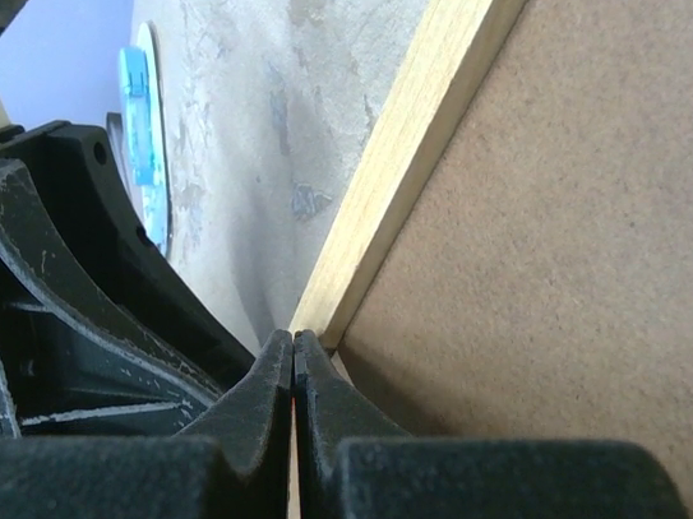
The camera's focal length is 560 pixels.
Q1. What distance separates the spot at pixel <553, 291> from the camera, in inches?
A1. Around 3.7 inches

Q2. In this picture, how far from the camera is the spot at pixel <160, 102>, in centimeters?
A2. Around 36.0 centimeters

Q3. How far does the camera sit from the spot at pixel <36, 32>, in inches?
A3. Around 18.0 inches

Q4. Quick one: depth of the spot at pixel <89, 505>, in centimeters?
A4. Around 3.0 centimeters

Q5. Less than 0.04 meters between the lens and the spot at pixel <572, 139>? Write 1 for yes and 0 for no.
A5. 0

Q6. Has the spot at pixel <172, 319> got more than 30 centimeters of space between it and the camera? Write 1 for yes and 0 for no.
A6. 0

